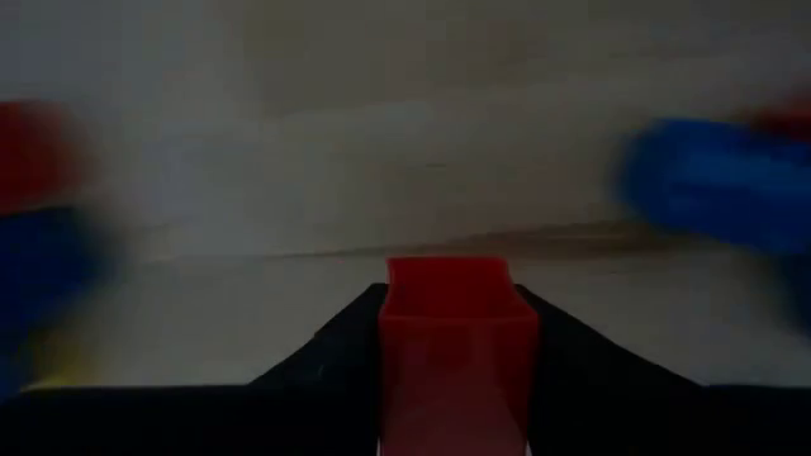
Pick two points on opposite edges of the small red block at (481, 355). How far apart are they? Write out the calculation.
Actual span ≈ 3.0 cm
Endpoints: (382, 355), (535, 355)
Apparent span = 535 − 382 = 153 px
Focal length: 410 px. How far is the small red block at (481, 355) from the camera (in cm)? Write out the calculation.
Depth = focal length × actual span / apparent span = 410 × 3.0 / 153 = 8.0 cm
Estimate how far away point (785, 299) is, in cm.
11.9
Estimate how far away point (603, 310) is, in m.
0.131
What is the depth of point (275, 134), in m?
0.137
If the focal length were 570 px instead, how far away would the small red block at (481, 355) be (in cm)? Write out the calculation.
Depth = focal length × actual span / apparent span = 570 × 3.0 / 153 = 11.2 cm
